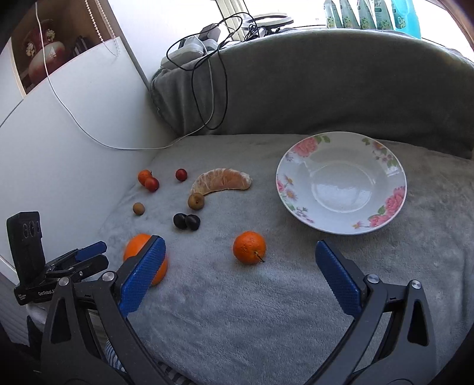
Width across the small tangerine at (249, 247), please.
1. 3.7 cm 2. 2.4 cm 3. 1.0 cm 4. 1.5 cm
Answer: 1
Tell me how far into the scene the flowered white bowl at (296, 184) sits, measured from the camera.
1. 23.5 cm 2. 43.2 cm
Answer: 1
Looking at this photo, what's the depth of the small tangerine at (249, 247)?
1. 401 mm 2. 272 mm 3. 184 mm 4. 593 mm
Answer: 3
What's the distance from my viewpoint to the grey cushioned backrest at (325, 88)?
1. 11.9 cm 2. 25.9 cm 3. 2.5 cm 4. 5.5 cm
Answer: 2
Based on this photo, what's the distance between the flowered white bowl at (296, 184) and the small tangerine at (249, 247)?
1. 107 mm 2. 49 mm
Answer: 1
